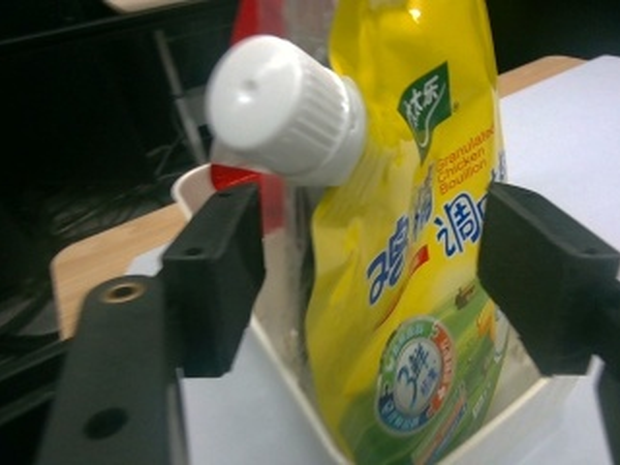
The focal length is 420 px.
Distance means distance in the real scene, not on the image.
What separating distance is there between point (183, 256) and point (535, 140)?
1.521 feet

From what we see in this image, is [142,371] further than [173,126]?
No

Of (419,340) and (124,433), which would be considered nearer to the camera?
(124,433)

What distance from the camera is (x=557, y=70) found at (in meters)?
0.621

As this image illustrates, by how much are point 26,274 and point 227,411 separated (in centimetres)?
138.8

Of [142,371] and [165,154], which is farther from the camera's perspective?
[165,154]

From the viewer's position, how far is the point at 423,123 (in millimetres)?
130

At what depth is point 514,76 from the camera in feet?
2.052

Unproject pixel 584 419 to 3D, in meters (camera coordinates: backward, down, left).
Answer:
(-0.207, 0.098, -0.144)

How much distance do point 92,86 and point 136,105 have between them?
0.653 feet

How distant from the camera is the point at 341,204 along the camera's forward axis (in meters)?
0.119

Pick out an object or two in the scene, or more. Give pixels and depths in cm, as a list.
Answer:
- pouch (421, 291): 14.4 cm

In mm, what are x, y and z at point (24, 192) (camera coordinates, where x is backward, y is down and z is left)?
(-1640, -147, 1048)

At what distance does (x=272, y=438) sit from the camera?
233mm

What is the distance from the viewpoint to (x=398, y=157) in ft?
0.405

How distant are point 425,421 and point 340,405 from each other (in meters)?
0.041

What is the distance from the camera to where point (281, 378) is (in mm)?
261

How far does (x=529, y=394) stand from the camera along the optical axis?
0.567ft
